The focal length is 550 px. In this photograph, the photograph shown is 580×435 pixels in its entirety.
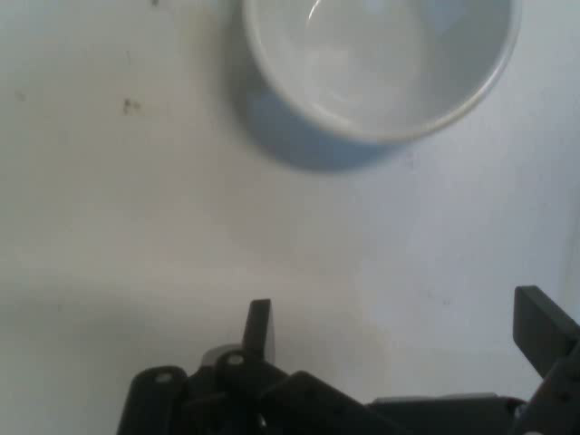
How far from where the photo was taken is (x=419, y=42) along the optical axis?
339 millimetres

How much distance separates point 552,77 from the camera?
0.344m

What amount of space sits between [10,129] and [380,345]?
0.870 feet

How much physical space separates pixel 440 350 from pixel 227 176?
0.172 metres

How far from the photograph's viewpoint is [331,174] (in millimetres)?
343

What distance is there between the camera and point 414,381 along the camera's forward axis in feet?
1.129

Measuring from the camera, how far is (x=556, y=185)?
13.53 inches

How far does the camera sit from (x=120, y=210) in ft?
1.122

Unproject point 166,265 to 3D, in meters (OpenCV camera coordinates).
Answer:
(-0.078, 0.030, 0.342)

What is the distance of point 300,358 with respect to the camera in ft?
1.126

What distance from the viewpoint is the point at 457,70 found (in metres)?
0.324

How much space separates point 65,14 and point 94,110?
6.1 cm

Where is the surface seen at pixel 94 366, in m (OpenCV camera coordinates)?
(-0.122, 0.093, 0.343)

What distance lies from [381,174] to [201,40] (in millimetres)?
139

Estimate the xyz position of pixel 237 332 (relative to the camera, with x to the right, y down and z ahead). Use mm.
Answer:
(-33, 72, 343)

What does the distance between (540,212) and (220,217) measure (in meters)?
0.199

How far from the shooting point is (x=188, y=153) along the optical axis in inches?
13.48

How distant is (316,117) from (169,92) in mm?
100
